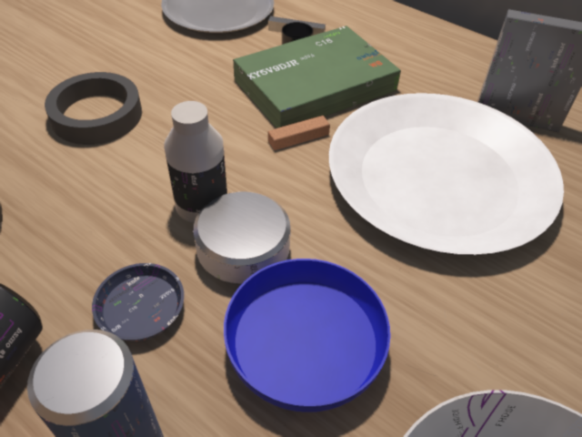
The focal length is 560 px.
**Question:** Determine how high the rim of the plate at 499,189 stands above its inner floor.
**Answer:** 2.0 cm

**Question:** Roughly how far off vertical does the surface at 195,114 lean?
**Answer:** 90 deg

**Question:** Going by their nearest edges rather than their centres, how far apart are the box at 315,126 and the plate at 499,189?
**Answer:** 1.5 cm

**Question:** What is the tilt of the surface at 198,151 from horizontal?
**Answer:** 60 deg

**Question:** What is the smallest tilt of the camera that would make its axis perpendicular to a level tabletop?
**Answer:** 41 deg

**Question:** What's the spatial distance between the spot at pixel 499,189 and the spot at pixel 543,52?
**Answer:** 15.0 cm

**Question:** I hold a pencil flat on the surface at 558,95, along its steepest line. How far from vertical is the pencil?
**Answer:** 0 deg

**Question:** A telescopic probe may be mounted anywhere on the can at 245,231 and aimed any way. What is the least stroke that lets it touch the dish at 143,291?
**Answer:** 2.5 cm

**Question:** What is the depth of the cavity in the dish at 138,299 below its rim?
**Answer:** 1.0 cm

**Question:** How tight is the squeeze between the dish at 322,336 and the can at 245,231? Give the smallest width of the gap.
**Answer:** 0.4 cm

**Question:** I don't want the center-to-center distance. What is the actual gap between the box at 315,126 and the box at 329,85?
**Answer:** 0.8 cm

